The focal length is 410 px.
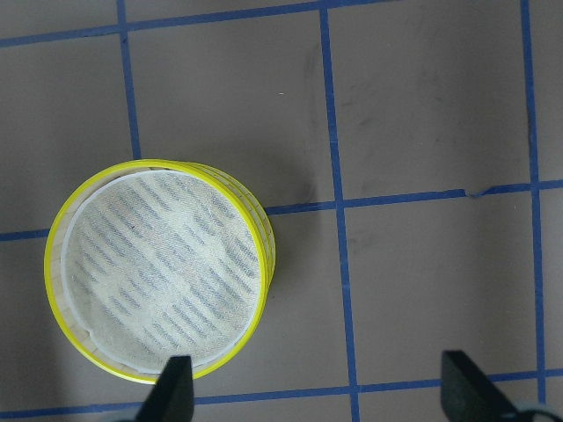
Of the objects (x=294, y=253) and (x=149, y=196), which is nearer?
(x=149, y=196)

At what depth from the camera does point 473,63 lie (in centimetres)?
48.1

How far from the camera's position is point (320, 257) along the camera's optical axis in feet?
1.662

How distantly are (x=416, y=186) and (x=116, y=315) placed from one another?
0.372 meters

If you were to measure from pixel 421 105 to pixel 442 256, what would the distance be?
18.5 centimetres

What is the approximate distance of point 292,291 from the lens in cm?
51.1

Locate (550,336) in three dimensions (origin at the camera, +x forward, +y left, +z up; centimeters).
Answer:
(50.7, -33.0, -16.1)

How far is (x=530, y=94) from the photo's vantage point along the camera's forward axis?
19.00 inches

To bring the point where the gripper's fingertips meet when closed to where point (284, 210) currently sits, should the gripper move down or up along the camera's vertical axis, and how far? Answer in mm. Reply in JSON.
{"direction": "up", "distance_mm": 57}

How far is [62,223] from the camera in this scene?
414 mm

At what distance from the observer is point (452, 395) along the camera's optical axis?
13.6 centimetres

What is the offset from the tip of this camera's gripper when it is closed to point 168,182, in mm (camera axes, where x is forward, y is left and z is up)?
(255, 131, 87)

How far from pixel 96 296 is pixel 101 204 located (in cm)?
9.9

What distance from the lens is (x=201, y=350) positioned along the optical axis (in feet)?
1.392

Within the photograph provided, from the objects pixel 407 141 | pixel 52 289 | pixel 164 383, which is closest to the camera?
pixel 164 383

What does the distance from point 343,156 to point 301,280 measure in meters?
0.163

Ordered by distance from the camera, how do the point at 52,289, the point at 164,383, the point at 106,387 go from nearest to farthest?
the point at 164,383, the point at 52,289, the point at 106,387

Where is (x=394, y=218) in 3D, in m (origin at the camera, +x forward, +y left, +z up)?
(0.500, -0.132, -0.012)

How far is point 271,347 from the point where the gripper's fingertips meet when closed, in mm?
379

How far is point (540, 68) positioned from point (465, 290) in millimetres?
281

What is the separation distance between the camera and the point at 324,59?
1.595 ft

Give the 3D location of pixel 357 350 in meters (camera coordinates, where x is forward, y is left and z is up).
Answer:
(0.515, -0.090, -0.180)

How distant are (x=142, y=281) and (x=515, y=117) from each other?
18.42 inches

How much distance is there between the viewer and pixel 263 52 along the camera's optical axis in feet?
1.600

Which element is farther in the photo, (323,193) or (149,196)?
(323,193)

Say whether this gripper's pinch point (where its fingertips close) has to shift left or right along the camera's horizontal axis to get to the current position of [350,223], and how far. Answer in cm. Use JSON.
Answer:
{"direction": "right", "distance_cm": 6.8}

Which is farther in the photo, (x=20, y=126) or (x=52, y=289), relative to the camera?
(x=20, y=126)
